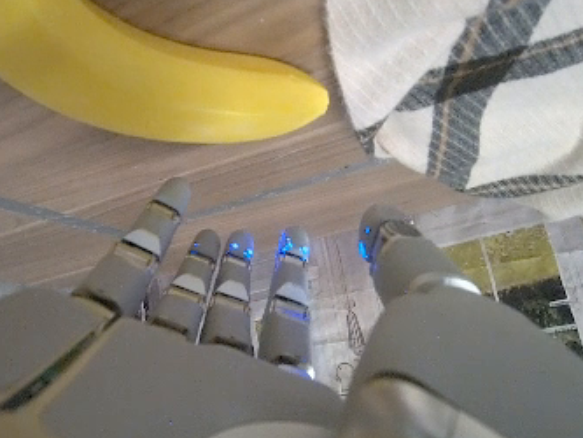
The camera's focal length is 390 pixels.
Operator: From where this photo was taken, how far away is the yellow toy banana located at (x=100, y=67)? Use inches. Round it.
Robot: 5 in or so.
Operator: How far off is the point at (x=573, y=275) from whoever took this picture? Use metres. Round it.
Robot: Around 0.52 m.
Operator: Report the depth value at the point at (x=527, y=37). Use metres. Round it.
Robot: It's roughly 0.20 m from the lens.
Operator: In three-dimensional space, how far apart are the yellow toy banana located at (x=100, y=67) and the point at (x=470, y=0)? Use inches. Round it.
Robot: roughly 5 in
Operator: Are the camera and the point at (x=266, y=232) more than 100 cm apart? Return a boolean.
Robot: False
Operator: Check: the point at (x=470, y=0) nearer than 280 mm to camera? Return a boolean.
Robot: True
